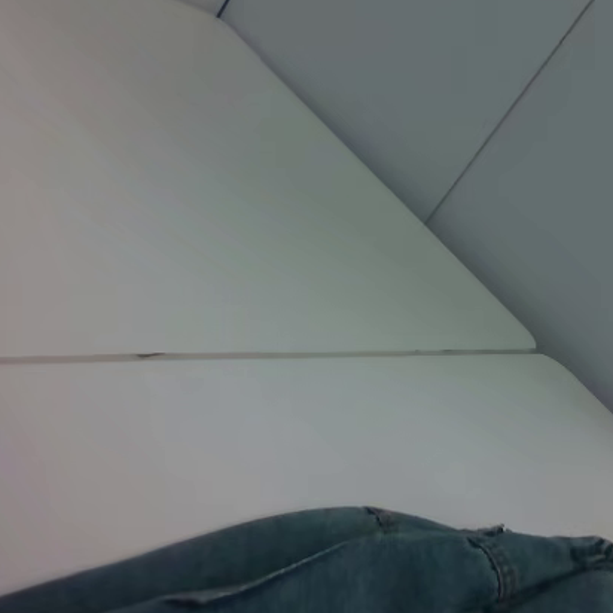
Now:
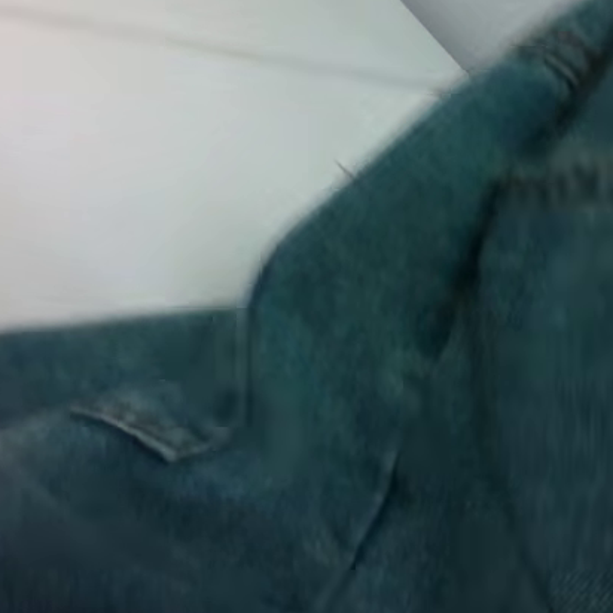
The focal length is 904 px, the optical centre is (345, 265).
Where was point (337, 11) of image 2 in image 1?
[426, 295]
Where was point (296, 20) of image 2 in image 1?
[400, 311]
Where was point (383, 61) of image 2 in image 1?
[466, 337]
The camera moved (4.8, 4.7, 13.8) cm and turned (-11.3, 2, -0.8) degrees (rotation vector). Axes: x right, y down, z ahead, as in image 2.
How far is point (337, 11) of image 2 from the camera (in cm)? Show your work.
In image 1: (426, 295)
Lens distortion: small
Without the rotation = (426, 295) rotated by (11.3, -2, 0.8) degrees = (396, 116)
Disparity in y = 116 − 11 = 105 px
Pixels from centre = 116 − 265 = -149 px
Depth = (focal length × move down − pixels from centre × move ahead) / disparity = (904 × 4.7 − (-149) × 13.8) / 105 = (4248.8 − (-2056.2)) / 105 = 6305 / 105 = 60.0 cm
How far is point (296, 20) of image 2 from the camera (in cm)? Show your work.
In image 1: (400, 311)
Lens distortion: small
Without the rotation = (400, 311) rotated by (11.3, -2, 0.8) degrees = (369, 132)
Disparity in y = 132 − 20 = 112 px
Pixels from centre = 132 − 265 = -133 px
Depth = (focal length × move down − pixels from centre × move ahead) / disparity = (904 × 4.7 − (-133) × 13.8) / 112 = (4248.8 − (-1835.4)) / 112 = 6084.2 / 112 = 54.3 cm
